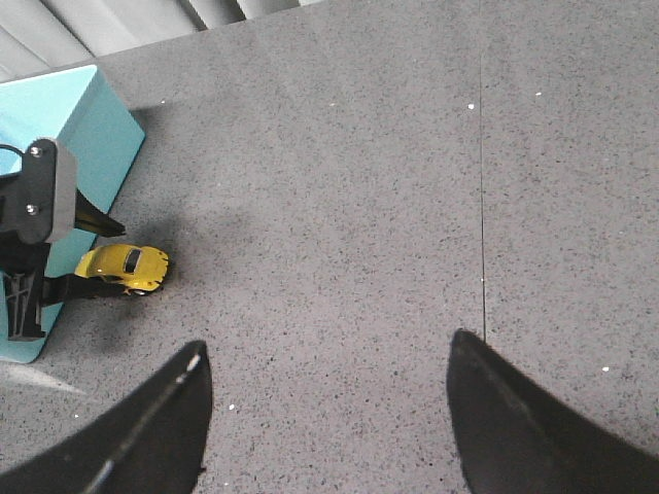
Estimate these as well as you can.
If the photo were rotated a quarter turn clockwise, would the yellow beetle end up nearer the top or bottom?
top
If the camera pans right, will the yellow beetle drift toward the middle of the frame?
no
